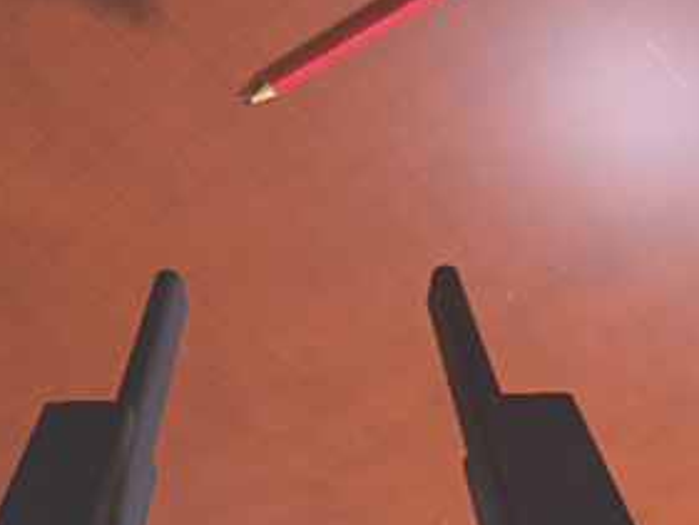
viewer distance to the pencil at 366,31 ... 210 mm.
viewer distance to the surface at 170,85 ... 225 mm.
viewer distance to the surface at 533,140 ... 263 mm.
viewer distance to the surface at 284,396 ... 399 mm.
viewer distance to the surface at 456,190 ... 280 mm.
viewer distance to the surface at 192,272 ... 304 mm.
